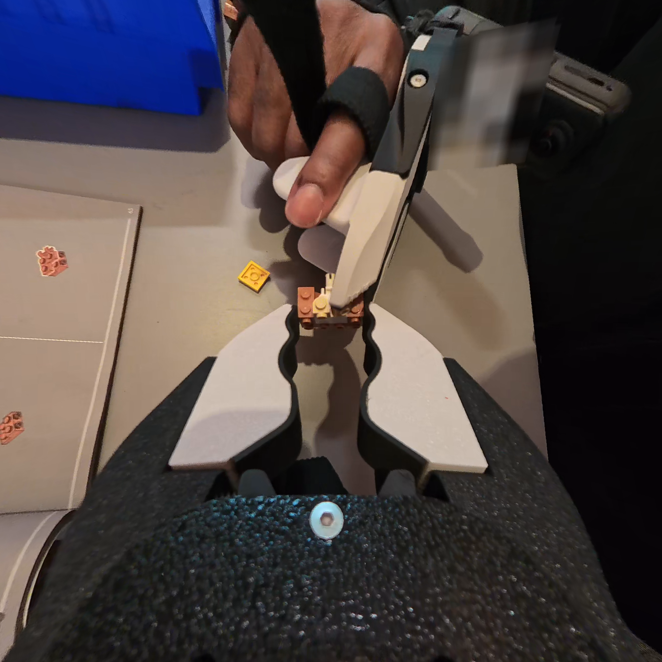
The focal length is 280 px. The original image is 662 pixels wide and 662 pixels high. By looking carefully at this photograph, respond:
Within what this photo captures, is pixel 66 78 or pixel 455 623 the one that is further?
pixel 66 78

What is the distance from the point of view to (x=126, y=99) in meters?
0.192

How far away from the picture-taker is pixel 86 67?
0.169 meters

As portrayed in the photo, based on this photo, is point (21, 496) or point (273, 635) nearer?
point (273, 635)

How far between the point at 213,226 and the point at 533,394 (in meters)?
0.288

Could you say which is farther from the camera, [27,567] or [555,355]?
[555,355]

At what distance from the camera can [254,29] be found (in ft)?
0.426

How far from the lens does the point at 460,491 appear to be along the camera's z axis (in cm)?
5.7

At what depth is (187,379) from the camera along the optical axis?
84 mm

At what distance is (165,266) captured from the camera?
0.610 feet

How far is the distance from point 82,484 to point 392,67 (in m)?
0.254

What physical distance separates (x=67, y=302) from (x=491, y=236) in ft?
1.081

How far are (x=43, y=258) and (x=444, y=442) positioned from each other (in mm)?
236

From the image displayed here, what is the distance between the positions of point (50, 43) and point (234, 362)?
0.221 meters

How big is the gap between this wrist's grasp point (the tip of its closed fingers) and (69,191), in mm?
190

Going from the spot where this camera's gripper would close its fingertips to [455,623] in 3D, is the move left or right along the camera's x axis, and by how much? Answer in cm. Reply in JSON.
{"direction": "right", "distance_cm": 1.8}

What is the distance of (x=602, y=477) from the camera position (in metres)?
0.198

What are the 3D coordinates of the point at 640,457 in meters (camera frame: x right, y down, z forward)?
(0.200, 0.082, 0.179)

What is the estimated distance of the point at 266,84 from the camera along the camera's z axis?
0.436ft

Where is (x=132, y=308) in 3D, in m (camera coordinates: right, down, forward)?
(-0.126, -0.015, 0.176)

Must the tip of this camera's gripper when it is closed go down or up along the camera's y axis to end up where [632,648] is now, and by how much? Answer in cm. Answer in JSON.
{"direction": "down", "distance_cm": 5.6}

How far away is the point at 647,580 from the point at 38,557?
0.337m

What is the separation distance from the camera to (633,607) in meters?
0.187

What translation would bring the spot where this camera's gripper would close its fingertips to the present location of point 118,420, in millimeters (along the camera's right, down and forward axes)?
(-124, 63, 20)

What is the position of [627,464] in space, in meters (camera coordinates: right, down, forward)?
(0.198, 0.089, 0.185)

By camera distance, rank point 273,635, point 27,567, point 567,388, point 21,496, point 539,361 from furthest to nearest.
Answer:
point 539,361, point 567,388, point 21,496, point 27,567, point 273,635

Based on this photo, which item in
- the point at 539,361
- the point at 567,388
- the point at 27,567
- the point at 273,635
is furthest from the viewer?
the point at 539,361
